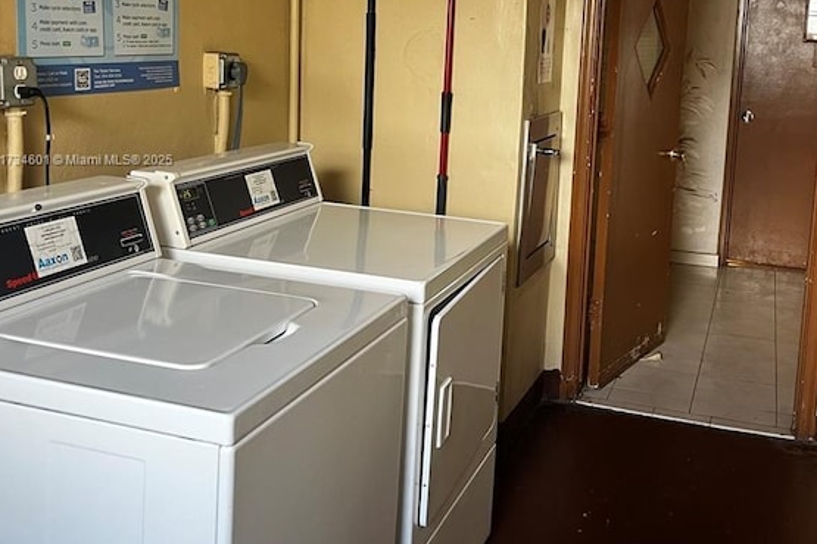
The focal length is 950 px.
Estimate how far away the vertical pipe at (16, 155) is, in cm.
193.9
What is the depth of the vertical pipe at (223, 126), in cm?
266.0
